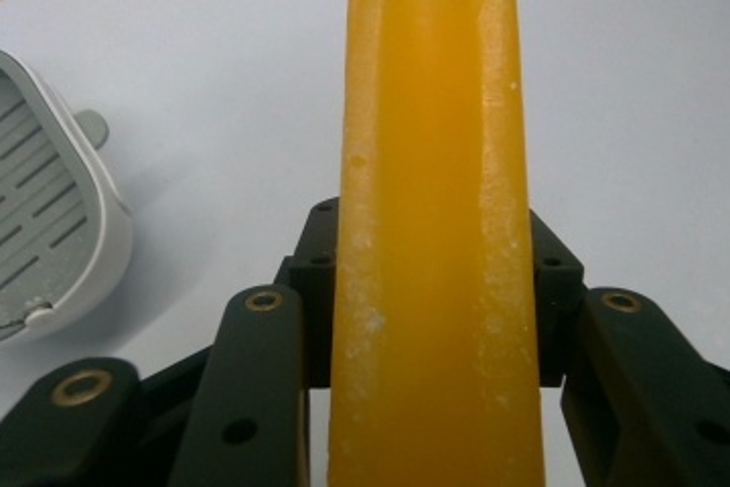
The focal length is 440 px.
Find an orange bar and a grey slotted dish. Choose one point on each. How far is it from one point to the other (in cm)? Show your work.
Orange bar: at (436, 244), depth: about 7.4 cm
Grey slotted dish: at (23, 203), depth: about 18.4 cm
Gap across the image: about 16.3 cm
Depth gap = 18.4 - 7.4 = 11.0 cm
Straight-line distance = sqrt(gap across the image^2 + depth gap^2) = sqrt(16.3^2 + 11.0^2) = 19.7 cm
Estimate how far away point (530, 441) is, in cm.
6.7
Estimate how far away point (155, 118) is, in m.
0.24
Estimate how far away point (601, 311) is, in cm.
7.4
